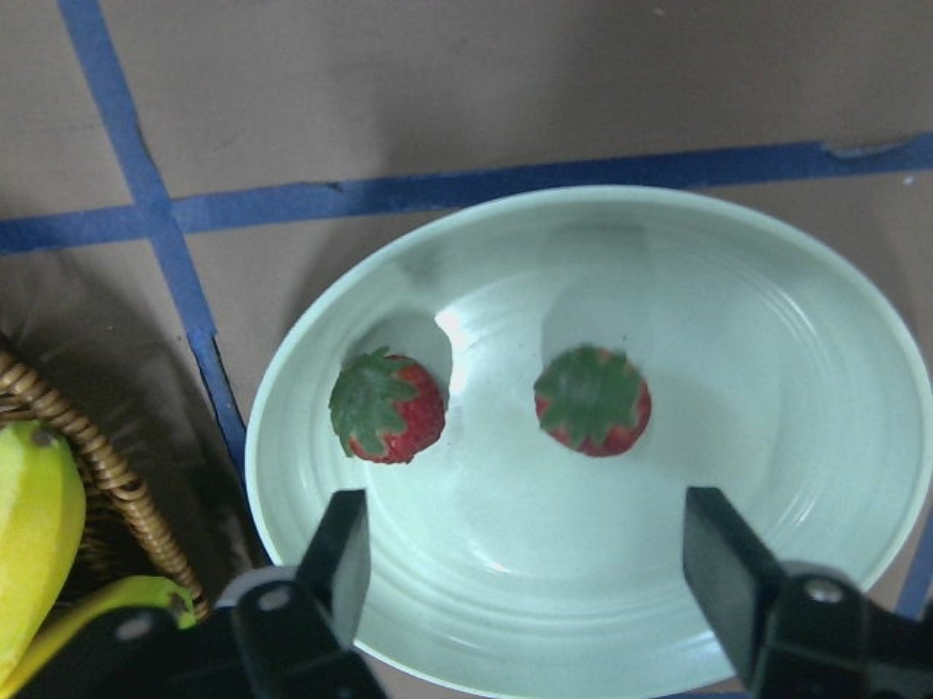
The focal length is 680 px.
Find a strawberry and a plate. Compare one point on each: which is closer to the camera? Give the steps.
Strawberry: at (387, 404), depth ≈ 18.1 cm
Plate: at (529, 581), depth ≈ 24.8 cm
Comparison: 18.1 < 24.8
Answer: strawberry
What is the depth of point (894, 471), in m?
0.20
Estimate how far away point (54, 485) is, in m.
0.17
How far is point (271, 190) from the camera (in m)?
0.18
